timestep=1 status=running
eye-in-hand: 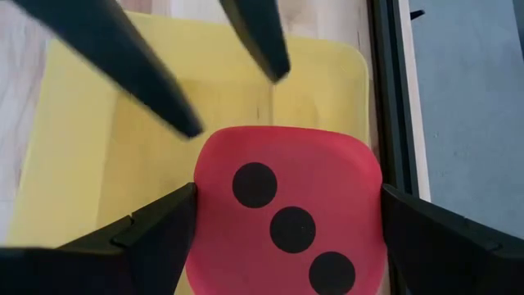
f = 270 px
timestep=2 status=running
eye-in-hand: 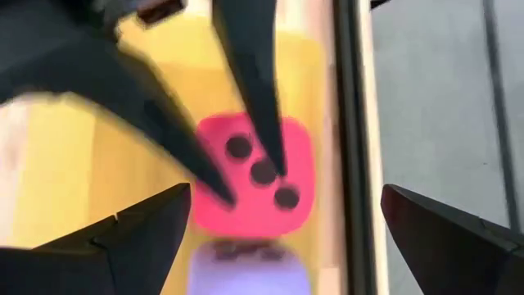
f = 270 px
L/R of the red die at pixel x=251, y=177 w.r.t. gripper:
left
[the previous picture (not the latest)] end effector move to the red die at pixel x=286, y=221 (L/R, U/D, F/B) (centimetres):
0.2 to the left, 0.5 down, 1.1 back
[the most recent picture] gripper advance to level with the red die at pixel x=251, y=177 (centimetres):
5.2
